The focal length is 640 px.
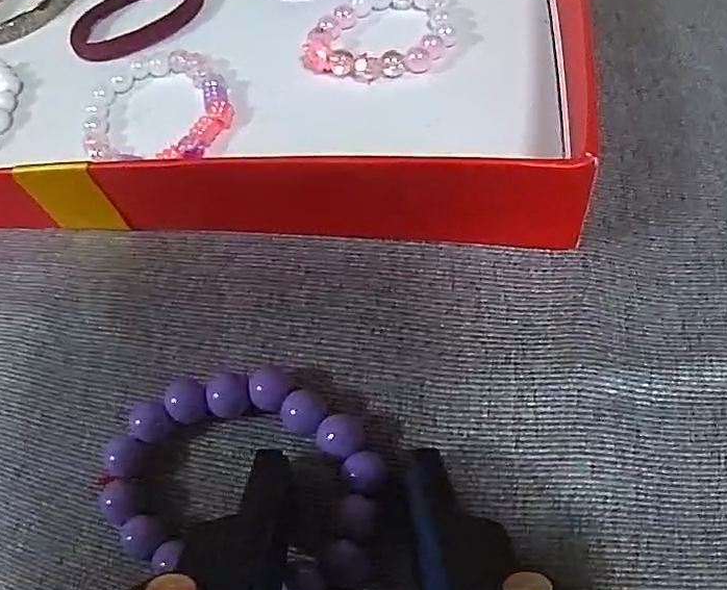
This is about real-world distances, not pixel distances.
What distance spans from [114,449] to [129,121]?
108mm

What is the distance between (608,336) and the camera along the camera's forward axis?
136 millimetres

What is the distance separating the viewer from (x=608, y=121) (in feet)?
0.566

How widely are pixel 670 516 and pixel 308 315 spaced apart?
0.299 feet

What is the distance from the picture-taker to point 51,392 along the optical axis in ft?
0.468

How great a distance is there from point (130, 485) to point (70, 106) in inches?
5.43

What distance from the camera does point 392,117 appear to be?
0.566 ft

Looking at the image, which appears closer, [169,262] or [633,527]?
[633,527]

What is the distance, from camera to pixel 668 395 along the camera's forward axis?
0.417 ft

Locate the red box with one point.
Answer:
(331,204)

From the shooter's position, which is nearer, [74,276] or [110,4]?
[74,276]

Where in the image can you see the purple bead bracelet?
[243,475]

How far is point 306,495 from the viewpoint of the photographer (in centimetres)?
12.5

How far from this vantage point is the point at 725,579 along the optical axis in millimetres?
105

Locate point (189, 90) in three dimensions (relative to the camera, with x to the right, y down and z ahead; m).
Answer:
(-0.055, -0.065, 0.190)

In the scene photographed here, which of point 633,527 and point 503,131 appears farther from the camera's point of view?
point 503,131

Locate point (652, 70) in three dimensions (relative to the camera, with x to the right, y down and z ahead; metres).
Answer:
(0.094, -0.073, 0.184)

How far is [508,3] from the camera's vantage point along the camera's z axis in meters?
0.197
